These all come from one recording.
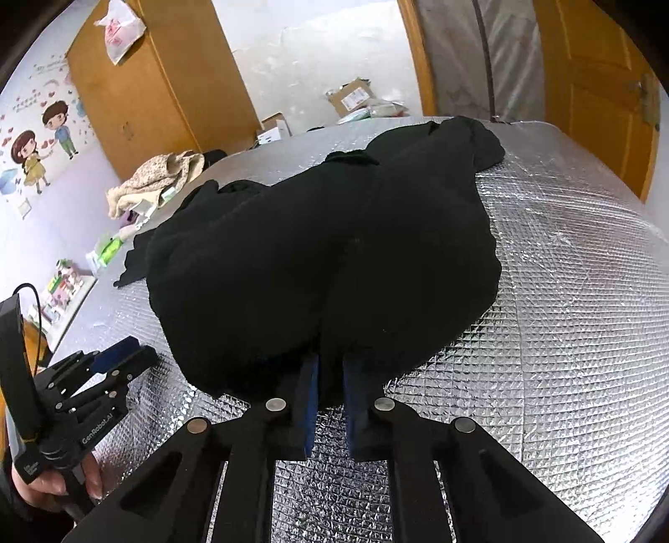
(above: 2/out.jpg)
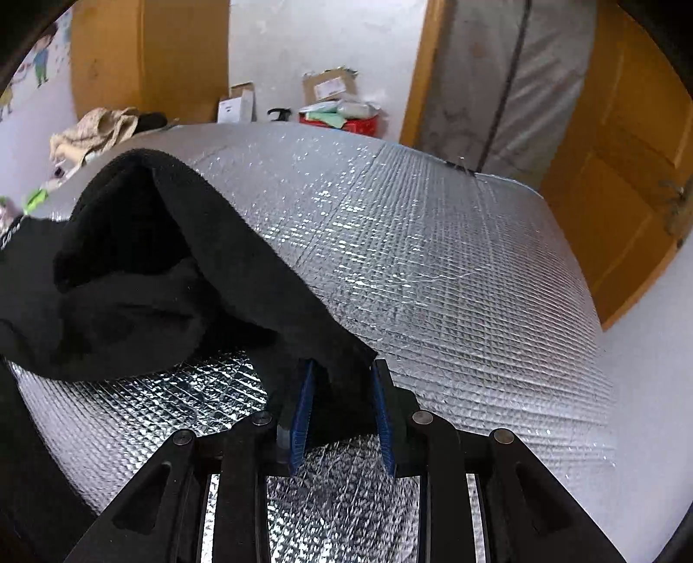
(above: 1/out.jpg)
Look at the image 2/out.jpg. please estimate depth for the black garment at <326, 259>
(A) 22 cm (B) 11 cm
B
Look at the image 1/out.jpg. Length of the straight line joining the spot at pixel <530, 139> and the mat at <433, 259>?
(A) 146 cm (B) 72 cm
A
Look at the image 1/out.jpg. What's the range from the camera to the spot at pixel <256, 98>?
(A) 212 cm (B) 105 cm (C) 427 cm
B
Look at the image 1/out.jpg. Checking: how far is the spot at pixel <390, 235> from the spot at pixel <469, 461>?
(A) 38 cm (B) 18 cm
B
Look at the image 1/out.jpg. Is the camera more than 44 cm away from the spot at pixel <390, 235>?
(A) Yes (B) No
B
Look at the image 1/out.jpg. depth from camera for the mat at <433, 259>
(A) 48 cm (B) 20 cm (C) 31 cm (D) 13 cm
B
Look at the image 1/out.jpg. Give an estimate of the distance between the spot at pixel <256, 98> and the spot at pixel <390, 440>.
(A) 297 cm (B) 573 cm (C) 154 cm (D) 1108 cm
C
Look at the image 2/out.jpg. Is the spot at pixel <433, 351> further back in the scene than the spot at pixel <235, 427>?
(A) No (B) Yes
B
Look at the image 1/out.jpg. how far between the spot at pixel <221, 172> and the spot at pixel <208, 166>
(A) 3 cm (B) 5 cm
A
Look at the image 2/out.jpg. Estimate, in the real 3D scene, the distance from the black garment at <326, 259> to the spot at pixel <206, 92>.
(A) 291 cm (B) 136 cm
B
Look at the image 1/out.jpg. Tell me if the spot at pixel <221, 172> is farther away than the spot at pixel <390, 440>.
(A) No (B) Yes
B
